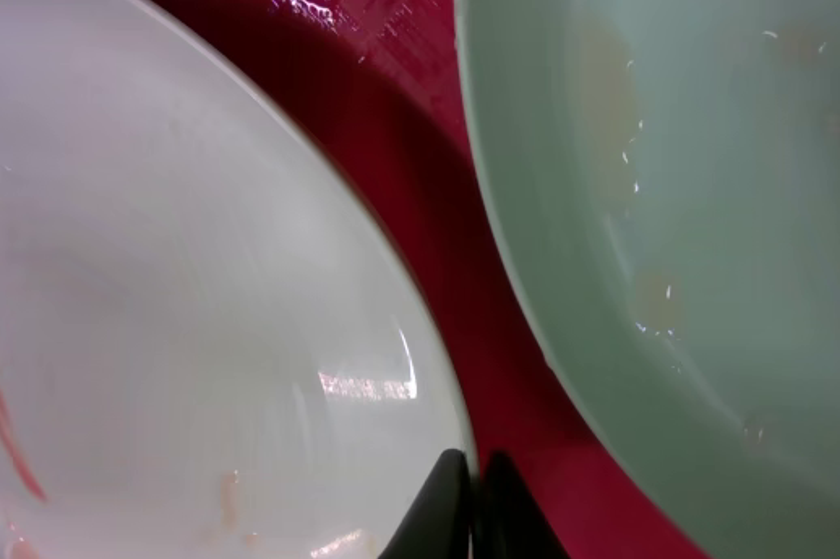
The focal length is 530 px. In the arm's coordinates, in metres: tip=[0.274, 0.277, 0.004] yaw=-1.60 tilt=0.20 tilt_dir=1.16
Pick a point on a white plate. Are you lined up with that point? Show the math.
White plate: pixel (211, 435)
Spot straight below the gripper: (484, 436)
Offset right in the image ≈ -0.063 m
Offset up in the image ≈ -0.009 m
Image right, in the arm's axes = (cos(yaw), sin(yaw)) = (cos(-1.60), sin(-1.60)) = (-0.029, -1.000)
Image up, in the arm's axes = (-sin(yaw), cos(yaw)) = (1.000, -0.029)
Move = offset right * image right + offset up * image up = -0.063 * (-0.029, -1.000) + (-0.009) * (1.000, -0.029) = (-0.007, 0.063) m
New position = tip + move = (0.274, 0.277) + (-0.007, 0.063) = (0.267, 0.340) m
Distance to move = sqrt((-0.007)^2 + 0.063^2) = 0.063 m
Lined up (within 0.02 m)? 0.063 >= 0.02, so no
